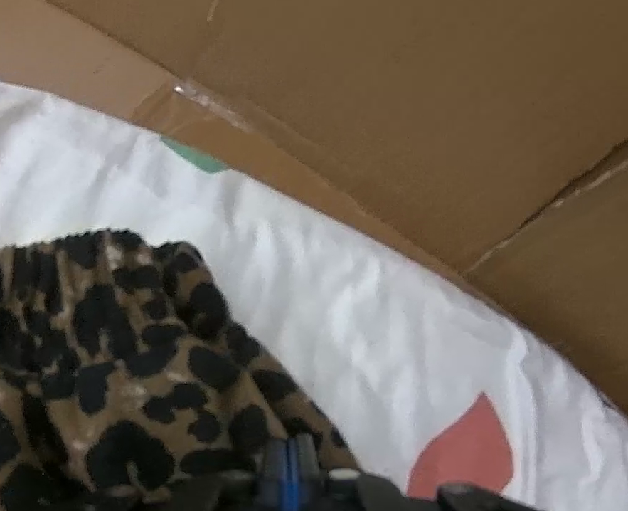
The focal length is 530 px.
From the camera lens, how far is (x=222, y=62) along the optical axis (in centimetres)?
29.6

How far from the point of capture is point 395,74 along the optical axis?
0.823 feet

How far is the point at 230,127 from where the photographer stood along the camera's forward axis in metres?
0.304

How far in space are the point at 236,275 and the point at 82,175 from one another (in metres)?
0.086

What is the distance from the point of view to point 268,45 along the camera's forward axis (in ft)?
0.900

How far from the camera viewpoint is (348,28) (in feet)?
0.811

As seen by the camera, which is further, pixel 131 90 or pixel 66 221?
pixel 131 90

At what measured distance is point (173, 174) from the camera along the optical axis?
9.67 inches

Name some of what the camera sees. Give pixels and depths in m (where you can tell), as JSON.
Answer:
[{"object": "large brown cardboard box wall", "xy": [429, 38], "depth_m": 0.230}, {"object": "gathered elastic waistband", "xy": [31, 366]}]

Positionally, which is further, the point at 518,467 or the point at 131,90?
the point at 131,90

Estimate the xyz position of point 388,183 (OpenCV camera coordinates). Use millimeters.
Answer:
(42, -41, 295)

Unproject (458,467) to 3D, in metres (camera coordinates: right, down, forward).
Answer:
(0.069, 0.098, 0.226)

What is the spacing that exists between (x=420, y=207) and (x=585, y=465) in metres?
0.173

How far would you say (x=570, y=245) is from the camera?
250mm

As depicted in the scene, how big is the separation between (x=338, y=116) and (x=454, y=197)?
0.076 meters

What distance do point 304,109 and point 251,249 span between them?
9.6 centimetres

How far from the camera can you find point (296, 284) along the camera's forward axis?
0.244 m
